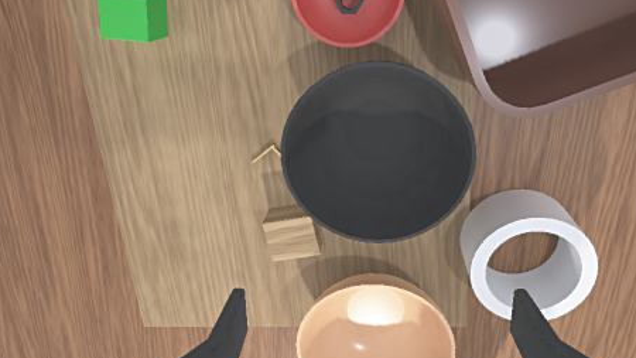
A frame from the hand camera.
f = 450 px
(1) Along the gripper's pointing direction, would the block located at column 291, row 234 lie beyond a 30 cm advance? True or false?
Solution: False
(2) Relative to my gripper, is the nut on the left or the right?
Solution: Left
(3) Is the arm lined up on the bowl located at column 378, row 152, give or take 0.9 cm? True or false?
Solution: False
